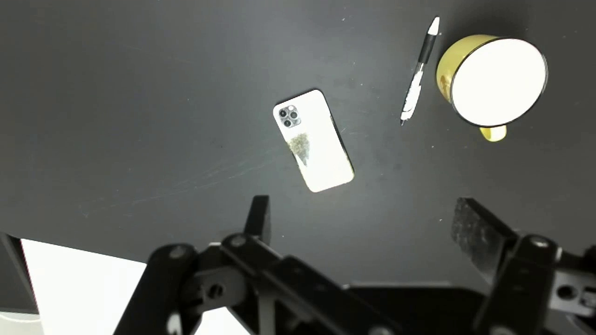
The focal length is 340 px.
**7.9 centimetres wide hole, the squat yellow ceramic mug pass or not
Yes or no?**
No.

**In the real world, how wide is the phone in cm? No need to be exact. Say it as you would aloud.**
Seven centimetres.

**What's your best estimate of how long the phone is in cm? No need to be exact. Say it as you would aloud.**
Fifteen centimetres.

